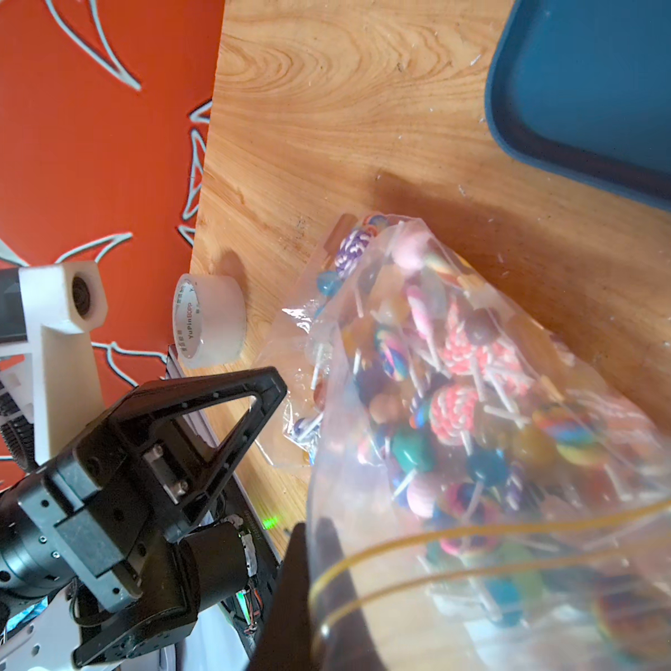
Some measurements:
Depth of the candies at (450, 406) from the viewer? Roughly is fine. 15 centimeters
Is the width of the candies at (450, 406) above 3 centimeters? no
